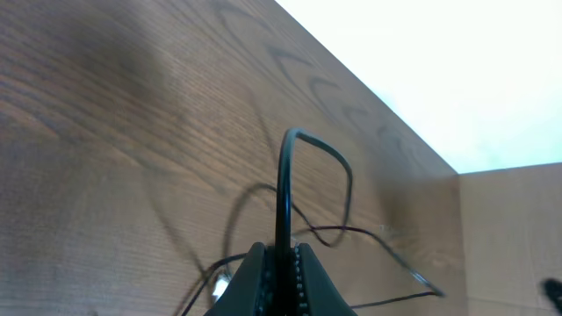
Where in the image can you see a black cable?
(283, 193)

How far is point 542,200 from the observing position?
84.8 cm

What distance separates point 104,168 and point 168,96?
0.11 meters

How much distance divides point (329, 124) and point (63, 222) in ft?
1.38

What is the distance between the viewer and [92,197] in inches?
10.27

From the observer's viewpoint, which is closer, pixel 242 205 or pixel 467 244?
pixel 242 205

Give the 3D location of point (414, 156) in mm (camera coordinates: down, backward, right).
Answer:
(-5, -789, 366)

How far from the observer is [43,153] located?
0.24 meters

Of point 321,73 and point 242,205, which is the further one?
point 321,73

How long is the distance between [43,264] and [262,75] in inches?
13.37

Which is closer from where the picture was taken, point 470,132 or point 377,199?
point 377,199

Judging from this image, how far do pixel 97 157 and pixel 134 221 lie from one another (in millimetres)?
71

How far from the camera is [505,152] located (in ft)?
2.79

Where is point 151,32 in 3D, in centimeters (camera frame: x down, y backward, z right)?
(-14.5, -32.6, -15.2)

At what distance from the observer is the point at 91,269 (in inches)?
9.89

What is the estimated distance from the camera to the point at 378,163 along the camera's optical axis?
64.1 cm

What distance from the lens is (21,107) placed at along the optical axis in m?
0.24

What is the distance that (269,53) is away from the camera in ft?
1.50
